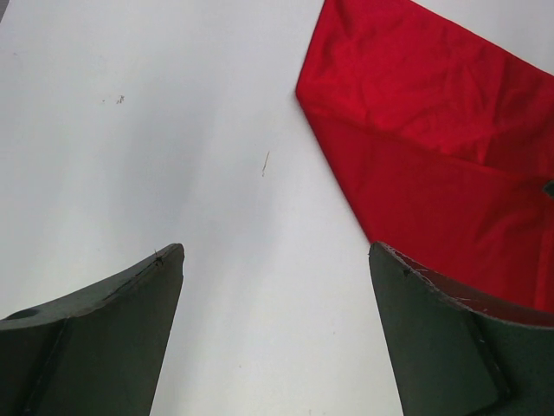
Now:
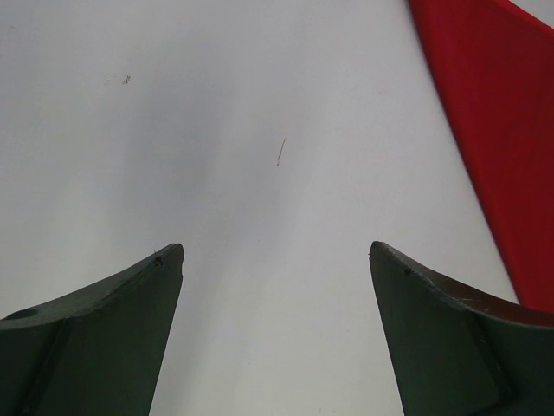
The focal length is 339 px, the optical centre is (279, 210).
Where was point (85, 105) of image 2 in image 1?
[82, 123]
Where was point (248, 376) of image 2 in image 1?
[239, 379]
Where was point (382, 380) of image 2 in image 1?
[369, 380]
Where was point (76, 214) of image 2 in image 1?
[73, 225]
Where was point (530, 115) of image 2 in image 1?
[494, 126]
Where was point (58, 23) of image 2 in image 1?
[58, 50]
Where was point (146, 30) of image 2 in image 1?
[139, 55]
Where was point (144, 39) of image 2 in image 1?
[137, 63]
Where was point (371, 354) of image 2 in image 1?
[358, 354]
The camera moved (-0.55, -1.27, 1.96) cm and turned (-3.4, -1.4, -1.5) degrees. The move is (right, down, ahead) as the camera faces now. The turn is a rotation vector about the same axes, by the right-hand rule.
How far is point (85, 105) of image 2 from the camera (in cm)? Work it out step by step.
Same point in image 1: (82, 123)
Lens distortion: small
Without the rotation = (82, 123) rotated by (3.4, 1.4, 1.5) degrees = (92, 97)
Parallax in y = 97 - 105 = -8 px, too small to triangulate
Depth by eye ~ 27.0 cm
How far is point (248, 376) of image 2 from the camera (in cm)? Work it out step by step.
Same point in image 1: (239, 379)
Lens distortion: small
Without the rotation = (239, 379) rotated by (3.4, 1.4, 1.5) degrees = (244, 353)
Parallax in y = 353 - 376 = -23 px
Pixels from centre = 353 - 210 = 143 px
Depth = (focal length * move down - pixels from centre * move ahead) / parallax = (339 * (-1.27) - 143 * 1.96) / (-23) = (-430.53 - 280.28) / (-23) = -710.81 / (-23) = 30.9 cm
